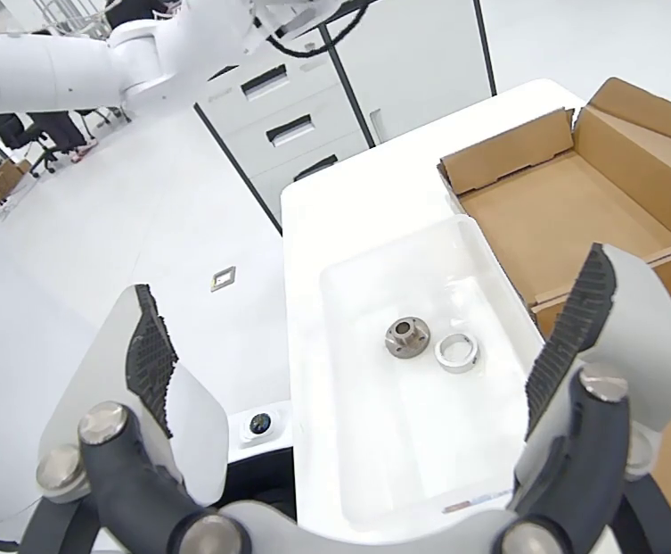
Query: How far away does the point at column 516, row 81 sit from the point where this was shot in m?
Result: Maybe 2.17 m.
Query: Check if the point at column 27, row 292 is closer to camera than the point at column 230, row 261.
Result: Yes
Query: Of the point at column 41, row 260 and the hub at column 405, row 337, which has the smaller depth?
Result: The closer one is the hub at column 405, row 337.
